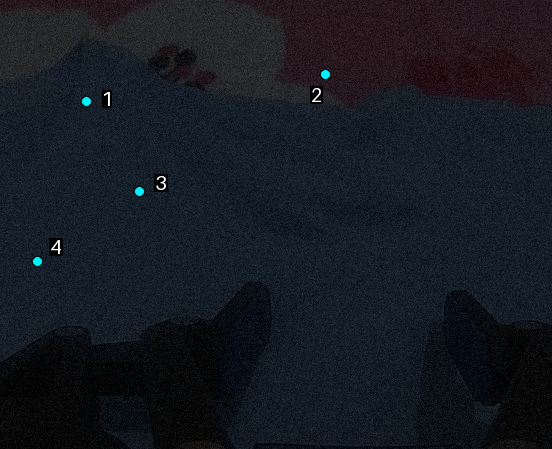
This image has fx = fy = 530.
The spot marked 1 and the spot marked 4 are 0.076 metres apart.
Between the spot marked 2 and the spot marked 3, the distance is 0.126 metres.
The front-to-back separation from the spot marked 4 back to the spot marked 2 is 0.109 metres.
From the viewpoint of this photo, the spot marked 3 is 0.173 metres away.
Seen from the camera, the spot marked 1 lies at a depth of 0.196 metres.
